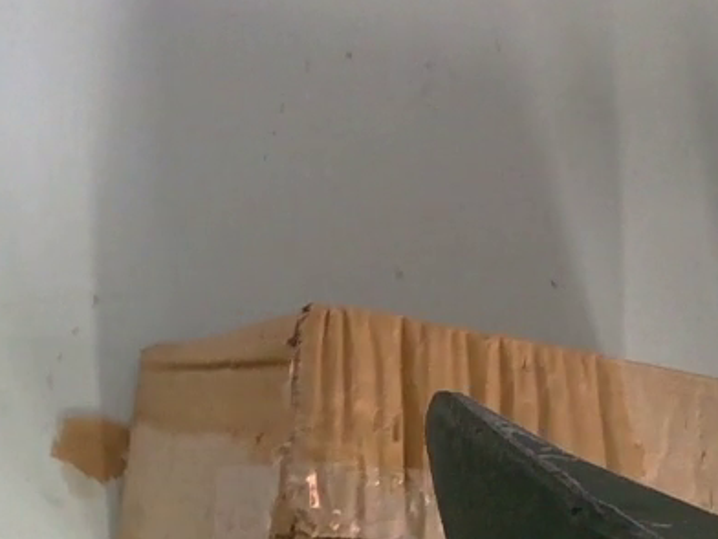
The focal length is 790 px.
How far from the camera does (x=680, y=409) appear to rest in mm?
280

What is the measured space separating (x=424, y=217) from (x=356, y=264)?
0.180 ft

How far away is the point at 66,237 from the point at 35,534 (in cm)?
15.5

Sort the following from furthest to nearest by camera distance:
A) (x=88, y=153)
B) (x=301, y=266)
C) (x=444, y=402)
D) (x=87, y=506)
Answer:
(x=301, y=266) > (x=88, y=153) > (x=87, y=506) > (x=444, y=402)

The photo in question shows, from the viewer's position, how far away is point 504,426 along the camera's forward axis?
12.9cm

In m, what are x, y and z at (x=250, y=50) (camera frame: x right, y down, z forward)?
(-0.065, -0.128, 0.465)

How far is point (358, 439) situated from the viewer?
22.4 centimetres

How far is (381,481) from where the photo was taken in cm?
22.3

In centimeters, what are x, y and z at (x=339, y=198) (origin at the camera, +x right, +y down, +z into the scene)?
(-1.3, -4.1, 47.3)

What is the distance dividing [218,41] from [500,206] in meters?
0.201

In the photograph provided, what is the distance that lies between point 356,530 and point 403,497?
18mm

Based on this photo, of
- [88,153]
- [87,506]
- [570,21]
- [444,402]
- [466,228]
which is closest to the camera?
[444,402]

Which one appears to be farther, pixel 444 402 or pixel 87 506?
pixel 87 506

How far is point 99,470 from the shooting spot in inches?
15.29

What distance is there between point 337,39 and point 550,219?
176 millimetres

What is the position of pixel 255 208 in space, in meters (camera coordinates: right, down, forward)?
(-0.060, -0.035, 0.450)

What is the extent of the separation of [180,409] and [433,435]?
193mm

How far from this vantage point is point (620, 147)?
56.7 centimetres

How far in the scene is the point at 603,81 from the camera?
571 mm

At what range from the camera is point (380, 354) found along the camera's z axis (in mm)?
239

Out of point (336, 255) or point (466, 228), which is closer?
point (336, 255)

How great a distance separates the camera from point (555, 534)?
0.331ft

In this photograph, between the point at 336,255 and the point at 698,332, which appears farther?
the point at 698,332
